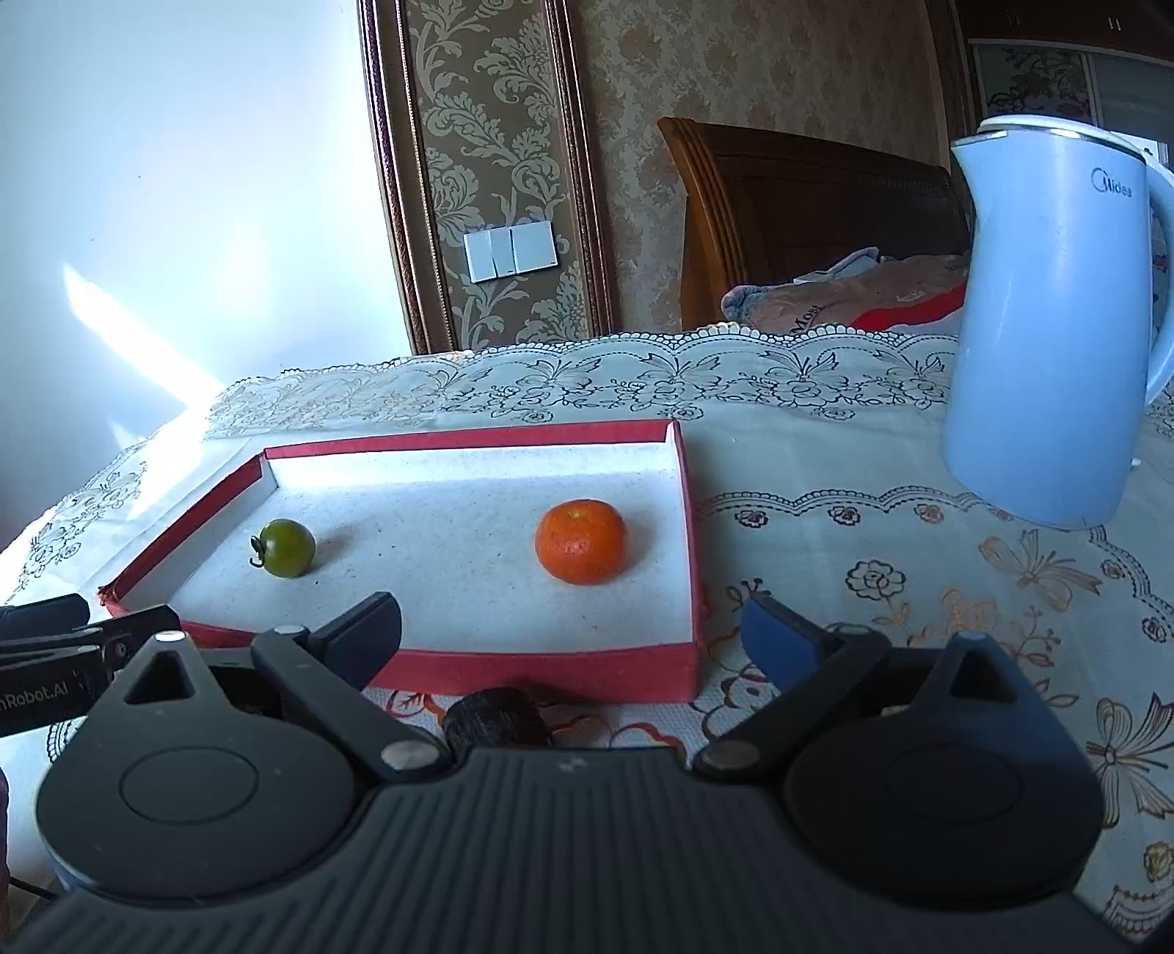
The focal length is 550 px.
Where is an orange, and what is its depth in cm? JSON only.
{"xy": [580, 548], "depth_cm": 24.1}
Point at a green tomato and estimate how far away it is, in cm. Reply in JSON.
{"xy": [283, 548], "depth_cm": 27.4}
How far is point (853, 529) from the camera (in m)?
0.259
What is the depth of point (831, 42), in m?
1.244
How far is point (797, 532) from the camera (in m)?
0.265
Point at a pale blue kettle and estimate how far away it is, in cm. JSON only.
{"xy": [1021, 405], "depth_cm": 22.9}
